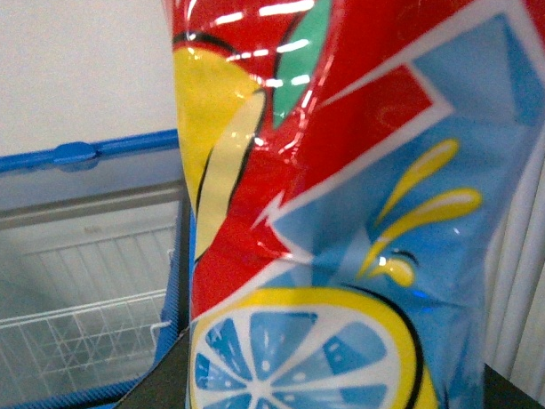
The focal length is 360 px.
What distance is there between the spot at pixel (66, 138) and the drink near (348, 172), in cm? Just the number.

82

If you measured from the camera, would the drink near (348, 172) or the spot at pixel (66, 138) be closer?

drink near (348, 172)

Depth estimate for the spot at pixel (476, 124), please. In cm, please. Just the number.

6

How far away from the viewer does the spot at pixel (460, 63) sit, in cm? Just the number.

6

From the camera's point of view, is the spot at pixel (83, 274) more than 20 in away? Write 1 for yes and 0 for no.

1

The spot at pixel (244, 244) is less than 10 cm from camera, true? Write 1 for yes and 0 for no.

1

